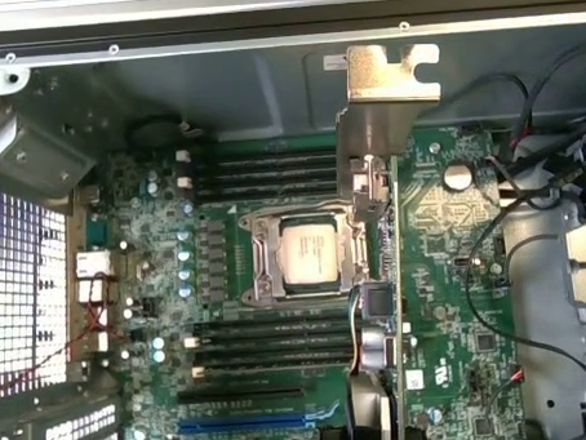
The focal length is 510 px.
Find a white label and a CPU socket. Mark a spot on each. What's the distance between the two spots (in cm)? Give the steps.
White label: at (412, 374), depth ≈ 36.1 cm
CPU socket: at (309, 247), depth ≈ 36.9 cm
Difference across the image ≈ 11.7 cm
Depth difference = 36.9 - 36.1 = 0.8 cm
Straight-line distance = √(difference across the image² + depth difference²) = √(11.7² + 0.8²) = 11.7 cm
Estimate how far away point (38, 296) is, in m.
0.307
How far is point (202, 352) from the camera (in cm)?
35.7
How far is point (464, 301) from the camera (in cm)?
36.7
